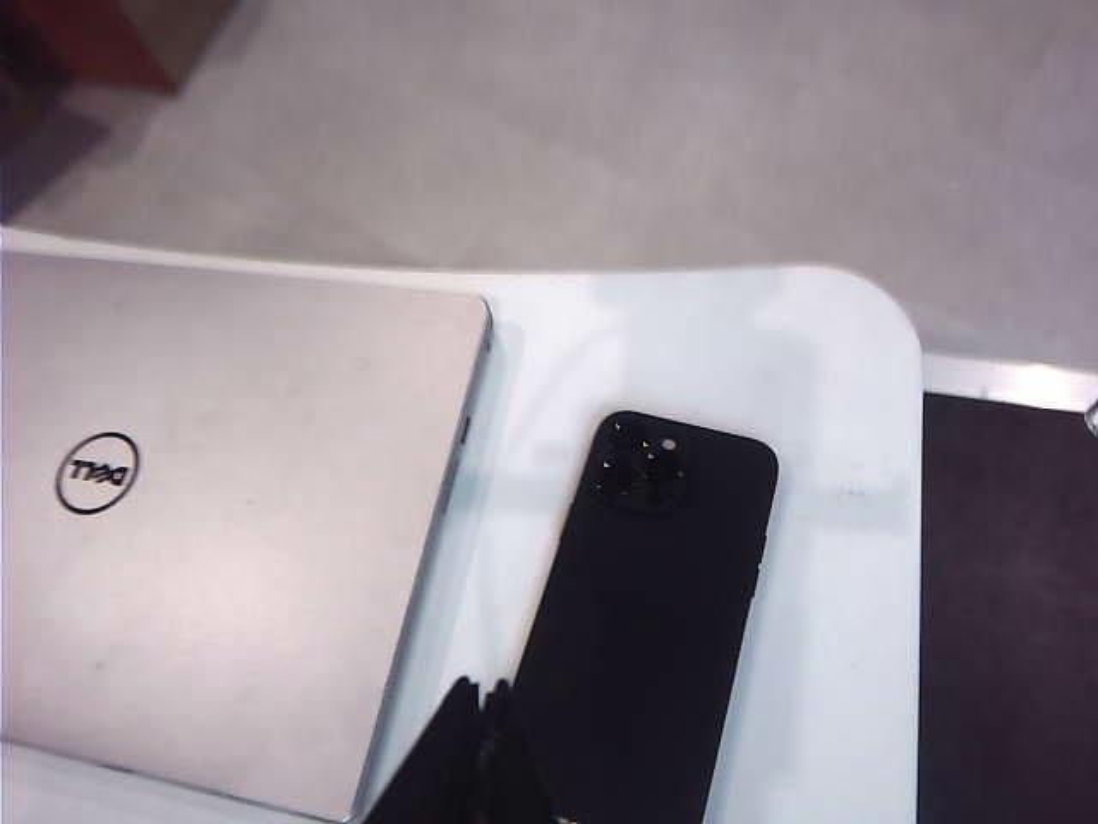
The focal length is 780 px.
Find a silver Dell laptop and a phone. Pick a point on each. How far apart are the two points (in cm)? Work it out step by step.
Silver Dell laptop: pixel (230, 445), depth ≈ 35.4 cm
Phone: pixel (623, 682), depth ≈ 29.5 cm
Gap across the image ≈ 19.4 cm
Depth gap = 35.4 - 29.5 = 5.9 cm
Distance = sqrt(gap across the image^2 + depth gap^2) = sqrt(19.4^2 + 5.9^2) = 20.3 cm
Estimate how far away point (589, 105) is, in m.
1.372
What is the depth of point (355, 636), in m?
0.309
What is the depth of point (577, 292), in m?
0.390
